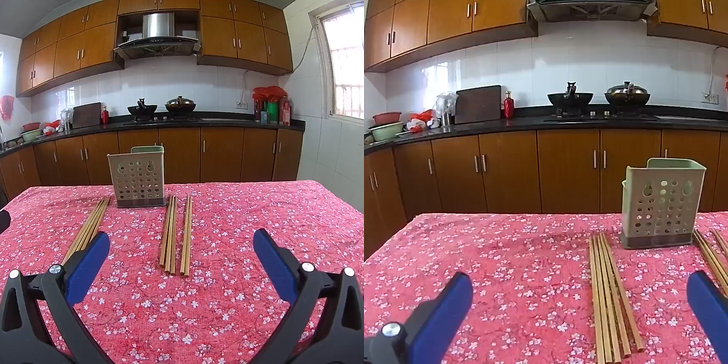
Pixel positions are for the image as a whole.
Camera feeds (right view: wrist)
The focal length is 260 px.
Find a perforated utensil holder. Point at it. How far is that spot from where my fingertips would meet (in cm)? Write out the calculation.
Where the fingertips would meet: pixel (580, 270), depth ~ 13.1 cm
Perforated utensil holder: pixel (661, 204), depth ~ 40.6 cm
Ahead = object depth - fingertip depth = 40.6 - 13.1 = 27.5 cm
Right of the fingertips ~ 13.0 cm
Down from the fingertips ~ -3.2 cm
Straight-line distance = sqrt(ahead**2 + right**2 + down**2) = sqrt(27.5**2 + 13.0**2 + (-3.2)**2) = 30.6 cm
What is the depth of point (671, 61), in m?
1.826
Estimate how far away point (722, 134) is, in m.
1.477
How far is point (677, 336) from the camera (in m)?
0.251
